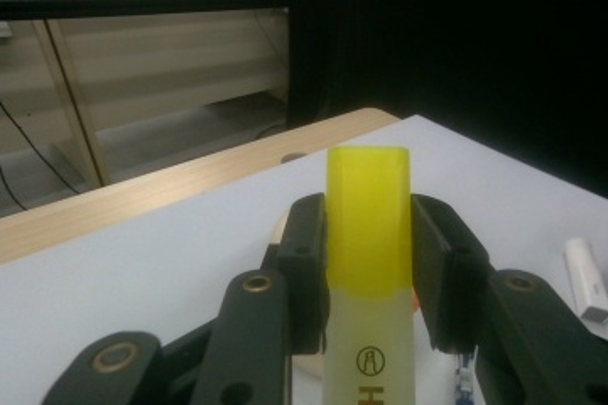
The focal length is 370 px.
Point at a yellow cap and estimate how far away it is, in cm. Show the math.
Position in the image: (369, 171)
Endpoints: (366, 146), (370, 295)
Size in the image = √((370 − 366)² + (295 − 146)²) = 149 px
Actual size ≈ 3.7 cm
Depth = focal length × actual size / size in the image = 370 × 3.7 / 149 = 9.2 cm
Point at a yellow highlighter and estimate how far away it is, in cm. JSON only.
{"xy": [369, 372], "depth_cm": 8.4}
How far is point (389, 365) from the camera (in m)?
0.08
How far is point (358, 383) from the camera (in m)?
0.08
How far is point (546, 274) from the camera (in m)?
0.36
